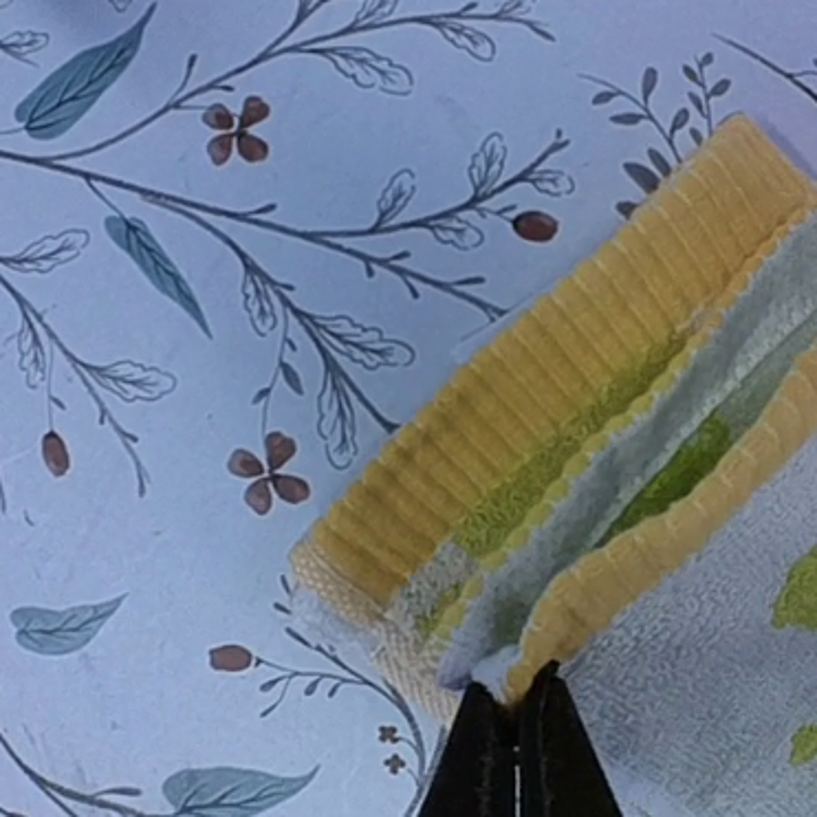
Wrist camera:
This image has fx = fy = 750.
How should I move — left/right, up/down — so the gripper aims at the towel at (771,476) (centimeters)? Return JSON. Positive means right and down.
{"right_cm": 4.2, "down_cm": -1.4}

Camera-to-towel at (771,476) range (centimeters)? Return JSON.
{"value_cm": 11.8}

